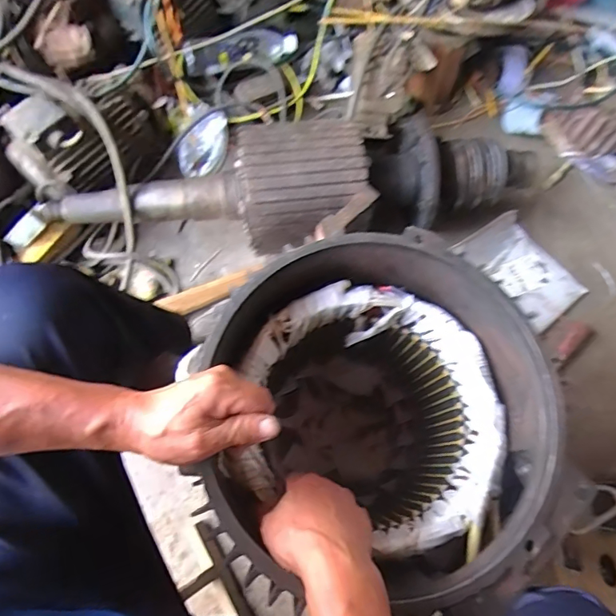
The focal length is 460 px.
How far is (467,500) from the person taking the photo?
472 mm

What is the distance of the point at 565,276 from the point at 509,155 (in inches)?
11.33

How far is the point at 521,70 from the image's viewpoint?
1113mm

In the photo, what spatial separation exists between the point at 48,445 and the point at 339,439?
1.934ft

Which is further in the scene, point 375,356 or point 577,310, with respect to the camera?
point 577,310

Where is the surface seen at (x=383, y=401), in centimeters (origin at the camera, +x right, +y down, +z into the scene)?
(13.4, 16.4, 80.5)

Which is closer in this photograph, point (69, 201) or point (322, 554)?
point (322, 554)

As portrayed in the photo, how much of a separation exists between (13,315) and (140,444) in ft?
0.556

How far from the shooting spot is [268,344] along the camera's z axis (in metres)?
0.507

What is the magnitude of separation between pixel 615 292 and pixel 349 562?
90.0cm

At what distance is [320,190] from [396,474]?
1.624ft

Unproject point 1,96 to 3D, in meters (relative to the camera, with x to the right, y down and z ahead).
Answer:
(-0.565, -0.390, 0.883)

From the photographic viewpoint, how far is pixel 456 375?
0.556m

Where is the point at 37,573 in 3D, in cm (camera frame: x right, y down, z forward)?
(-22.8, 22.4, 39.4)

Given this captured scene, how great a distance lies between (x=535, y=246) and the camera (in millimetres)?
993

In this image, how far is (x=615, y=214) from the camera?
3.356 ft

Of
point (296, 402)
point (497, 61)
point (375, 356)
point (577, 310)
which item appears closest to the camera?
point (375, 356)

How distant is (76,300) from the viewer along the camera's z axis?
17.53 inches

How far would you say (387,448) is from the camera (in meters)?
0.829

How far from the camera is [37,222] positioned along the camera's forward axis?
85.4 cm

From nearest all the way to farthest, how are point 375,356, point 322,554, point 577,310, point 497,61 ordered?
point 322,554
point 375,356
point 577,310
point 497,61

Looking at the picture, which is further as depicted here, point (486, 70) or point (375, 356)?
point (486, 70)

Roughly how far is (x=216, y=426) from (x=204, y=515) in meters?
0.526
